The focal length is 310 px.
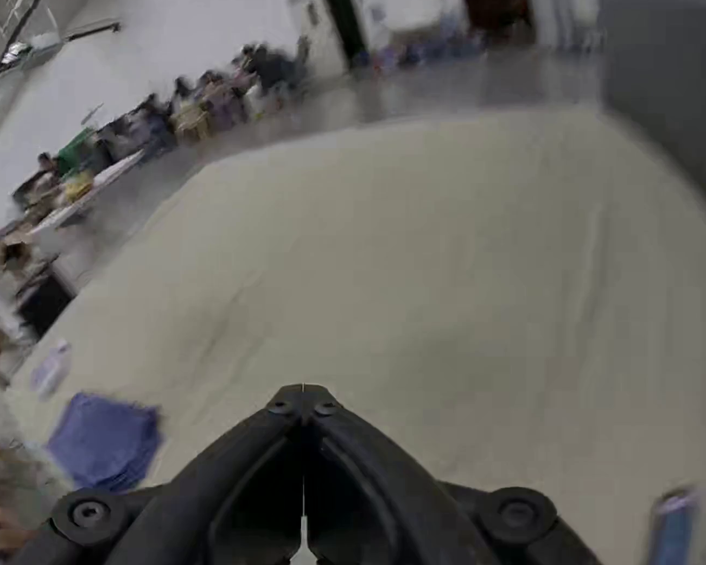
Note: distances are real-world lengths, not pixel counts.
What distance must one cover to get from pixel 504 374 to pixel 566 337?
0.390 ft

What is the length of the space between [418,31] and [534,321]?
251.66 inches

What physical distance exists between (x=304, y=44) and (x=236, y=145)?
219.4 cm

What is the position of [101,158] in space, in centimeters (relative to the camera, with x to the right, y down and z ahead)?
(-628.8, -307.7, 554.0)

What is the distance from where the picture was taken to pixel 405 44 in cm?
476.7

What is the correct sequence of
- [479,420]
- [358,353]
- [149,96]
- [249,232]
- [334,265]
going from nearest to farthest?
[479,420], [358,353], [334,265], [249,232], [149,96]

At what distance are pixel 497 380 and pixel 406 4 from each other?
6.921 metres

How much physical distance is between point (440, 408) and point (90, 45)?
35.983ft

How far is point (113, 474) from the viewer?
330 mm

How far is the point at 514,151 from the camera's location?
0.795 m

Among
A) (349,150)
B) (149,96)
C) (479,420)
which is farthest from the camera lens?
(149,96)

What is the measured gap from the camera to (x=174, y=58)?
5386 millimetres

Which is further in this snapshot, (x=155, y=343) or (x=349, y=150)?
(x=349, y=150)

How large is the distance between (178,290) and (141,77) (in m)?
9.073

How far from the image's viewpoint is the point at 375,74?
200.95 inches

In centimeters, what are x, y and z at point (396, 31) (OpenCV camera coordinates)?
(106.5, -478.7, 465.0)

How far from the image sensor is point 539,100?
256.9 cm

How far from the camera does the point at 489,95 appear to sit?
9.556ft

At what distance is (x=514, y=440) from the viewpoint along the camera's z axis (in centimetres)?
32.9

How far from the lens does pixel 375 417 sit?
15.63 inches

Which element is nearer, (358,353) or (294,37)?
(358,353)

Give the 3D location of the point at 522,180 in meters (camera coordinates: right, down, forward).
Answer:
(0.441, -0.243, 0.690)

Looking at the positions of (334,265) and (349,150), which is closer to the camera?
(334,265)
